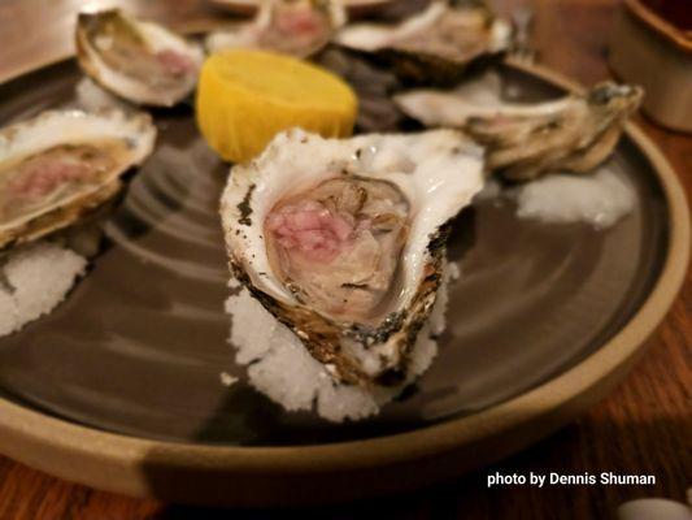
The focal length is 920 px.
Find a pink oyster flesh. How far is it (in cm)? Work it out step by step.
Position in the image: (340, 246)
Endpoints: (323, 313), (356, 178)
Apparent size = √((356 - 323)² + (313 - 178)²) = 139 px
Actual size ≈ 3.5 cm
Depth = focal length × actual size / apparent size = 920 × 3.5 / 139 = 23.2 cm
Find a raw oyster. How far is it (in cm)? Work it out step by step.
Position in the image: (351, 239)
Endpoints: (307, 349), (395, 135)
Apparent size = √((395 - 307)² + (349 - 135)²) = 231 px
Actual size ≈ 5.8 cm
Depth = focal length × actual size / apparent size = 920 × 5.8 / 231 = 23.1 cm
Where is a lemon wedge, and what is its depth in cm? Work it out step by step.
Position in the image: (268, 102)
Endpoints: (196, 103), (356, 99)
Apparent size = √((356 - 196)² + (103 - 99)²) = 160 px
Actual size ≈ 4.9 cm
Depth = focal length × actual size / apparent size = 920 × 4.9 / 160 = 28.2 cm
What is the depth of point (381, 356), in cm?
19.4
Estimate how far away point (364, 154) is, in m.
0.25
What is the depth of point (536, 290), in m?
0.25
